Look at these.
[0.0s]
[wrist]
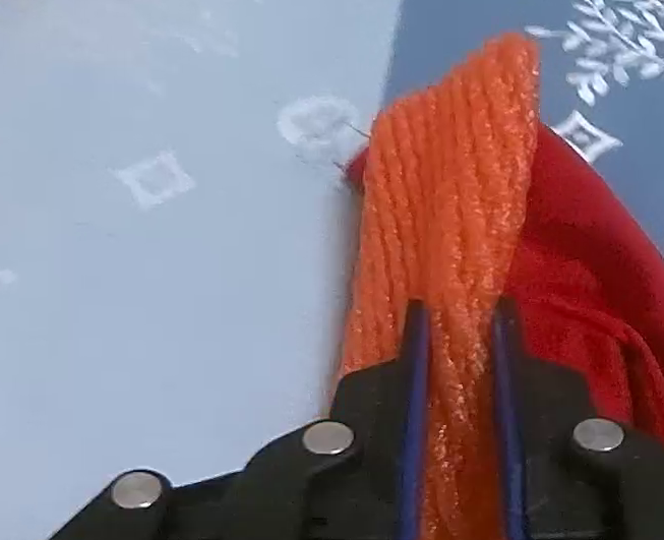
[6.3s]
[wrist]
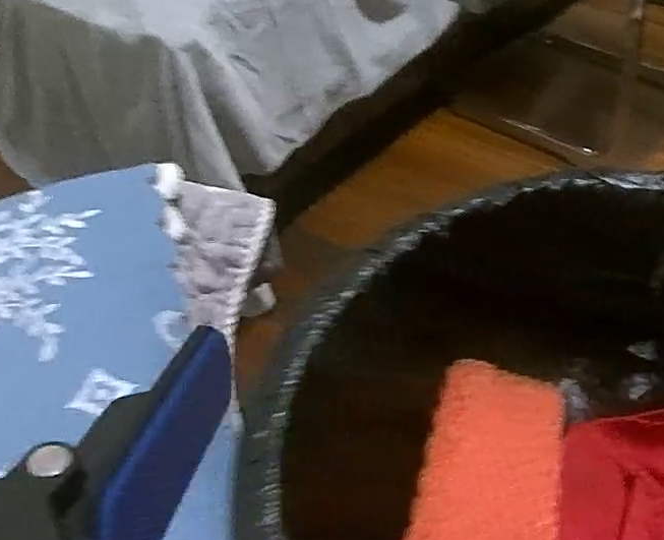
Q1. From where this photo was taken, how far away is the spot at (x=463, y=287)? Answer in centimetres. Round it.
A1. 33 centimeters

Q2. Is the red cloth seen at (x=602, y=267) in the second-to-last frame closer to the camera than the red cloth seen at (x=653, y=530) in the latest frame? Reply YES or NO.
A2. YES

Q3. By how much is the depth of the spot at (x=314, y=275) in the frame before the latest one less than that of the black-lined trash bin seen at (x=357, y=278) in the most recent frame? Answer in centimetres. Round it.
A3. 10 centimeters

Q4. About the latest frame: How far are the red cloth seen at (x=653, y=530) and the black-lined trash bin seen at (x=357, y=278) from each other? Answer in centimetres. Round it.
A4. 21 centimeters

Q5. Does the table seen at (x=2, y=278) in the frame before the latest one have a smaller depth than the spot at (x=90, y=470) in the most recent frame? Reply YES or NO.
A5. NO

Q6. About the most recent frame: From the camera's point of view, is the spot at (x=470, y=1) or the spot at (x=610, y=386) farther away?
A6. the spot at (x=470, y=1)

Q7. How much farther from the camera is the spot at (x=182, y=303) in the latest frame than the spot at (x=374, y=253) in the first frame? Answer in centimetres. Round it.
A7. 20 centimeters

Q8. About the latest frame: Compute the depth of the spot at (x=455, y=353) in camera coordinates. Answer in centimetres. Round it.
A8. 34 centimeters

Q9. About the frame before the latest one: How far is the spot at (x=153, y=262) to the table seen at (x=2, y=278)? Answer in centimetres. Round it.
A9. 6 centimeters

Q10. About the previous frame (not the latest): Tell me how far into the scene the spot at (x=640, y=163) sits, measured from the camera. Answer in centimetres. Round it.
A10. 22 centimeters

